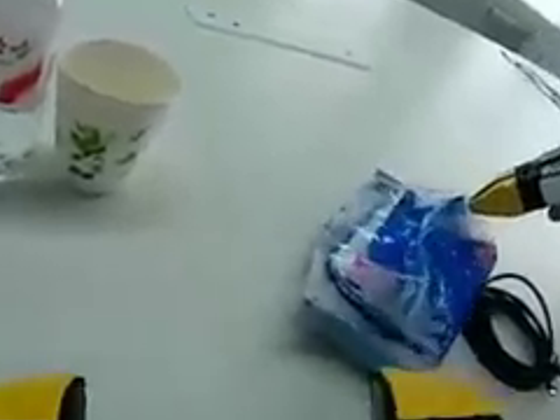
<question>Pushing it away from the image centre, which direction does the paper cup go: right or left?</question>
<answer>Left</answer>
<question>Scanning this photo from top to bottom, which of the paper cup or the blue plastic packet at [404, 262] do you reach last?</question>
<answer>The blue plastic packet</answer>
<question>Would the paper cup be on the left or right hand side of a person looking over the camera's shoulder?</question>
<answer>Left</answer>
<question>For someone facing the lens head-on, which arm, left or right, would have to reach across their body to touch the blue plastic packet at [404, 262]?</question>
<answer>Right</answer>
